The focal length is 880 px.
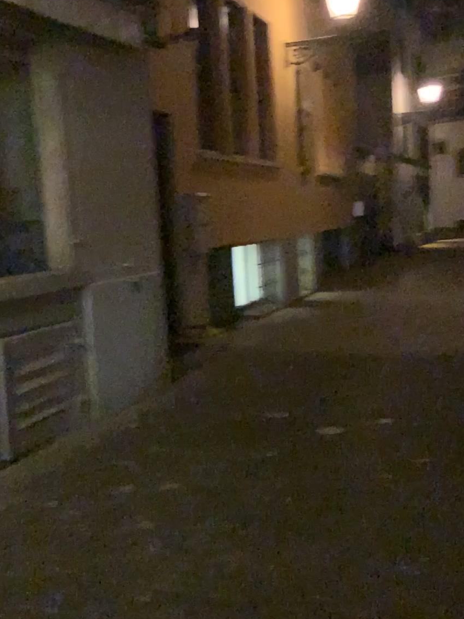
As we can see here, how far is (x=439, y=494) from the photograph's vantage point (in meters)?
4.61

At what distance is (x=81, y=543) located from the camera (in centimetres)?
402

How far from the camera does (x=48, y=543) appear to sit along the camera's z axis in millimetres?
4014

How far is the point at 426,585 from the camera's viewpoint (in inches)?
142

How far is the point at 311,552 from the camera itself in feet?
12.9

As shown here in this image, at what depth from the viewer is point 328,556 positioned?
389 centimetres
